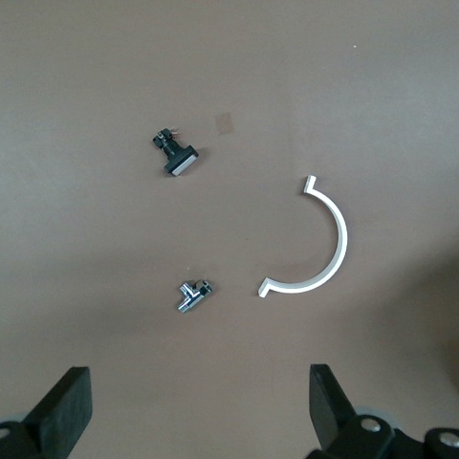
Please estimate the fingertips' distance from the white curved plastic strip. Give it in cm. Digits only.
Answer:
41.8
